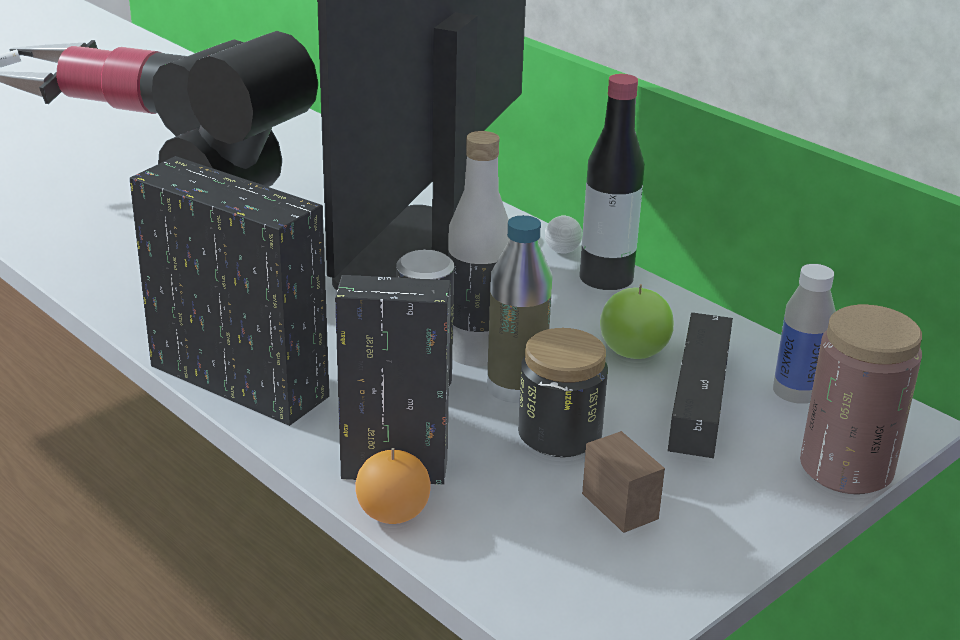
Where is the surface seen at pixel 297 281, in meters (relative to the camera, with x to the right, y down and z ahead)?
(-0.159, -0.034, 1.187)

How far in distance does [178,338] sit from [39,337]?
1.712 m

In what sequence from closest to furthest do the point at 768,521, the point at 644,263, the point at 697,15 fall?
the point at 768,521, the point at 644,263, the point at 697,15

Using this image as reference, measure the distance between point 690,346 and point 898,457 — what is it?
8.89 inches

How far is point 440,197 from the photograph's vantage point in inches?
57.07

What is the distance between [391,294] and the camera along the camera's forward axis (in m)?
1.092

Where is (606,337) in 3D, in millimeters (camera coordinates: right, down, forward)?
(125, 17, 1344)

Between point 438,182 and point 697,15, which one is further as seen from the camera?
point 697,15

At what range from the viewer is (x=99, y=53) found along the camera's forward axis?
1504mm

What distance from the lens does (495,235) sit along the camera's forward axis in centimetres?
127.3

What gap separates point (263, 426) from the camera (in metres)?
1.245

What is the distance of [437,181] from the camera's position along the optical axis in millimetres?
1441

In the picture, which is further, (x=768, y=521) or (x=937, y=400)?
(x=937, y=400)

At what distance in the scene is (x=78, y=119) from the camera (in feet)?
6.046

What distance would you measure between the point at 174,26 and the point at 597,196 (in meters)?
1.245

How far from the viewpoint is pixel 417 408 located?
1137mm

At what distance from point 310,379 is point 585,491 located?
0.277m

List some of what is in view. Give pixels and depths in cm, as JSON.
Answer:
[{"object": "ball", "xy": [563, 234], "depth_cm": 152.2}, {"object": "bottle", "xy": [516, 305], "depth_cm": 123.4}]
